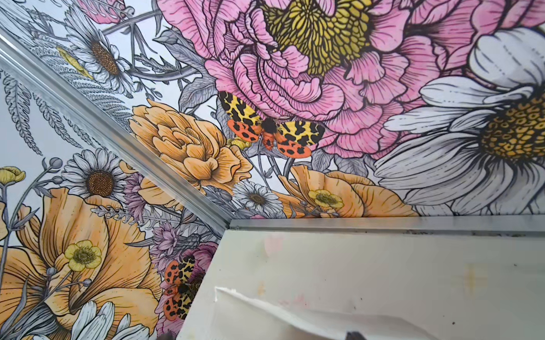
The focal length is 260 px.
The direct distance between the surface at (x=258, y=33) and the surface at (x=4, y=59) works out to 481 mm.
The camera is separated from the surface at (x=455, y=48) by 235 mm.
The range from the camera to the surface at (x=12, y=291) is 405 mm.
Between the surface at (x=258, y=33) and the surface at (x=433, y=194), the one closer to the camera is the surface at (x=258, y=33).
